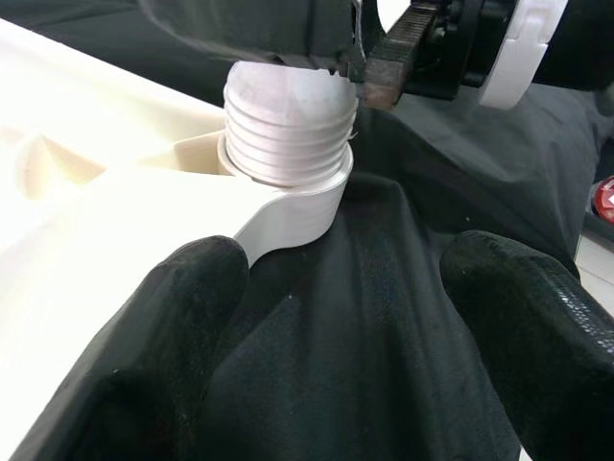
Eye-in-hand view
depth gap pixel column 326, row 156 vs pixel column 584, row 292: 7.1 centimeters
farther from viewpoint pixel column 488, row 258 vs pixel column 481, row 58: pixel column 481, row 58
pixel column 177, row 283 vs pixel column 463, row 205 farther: pixel column 463, row 205
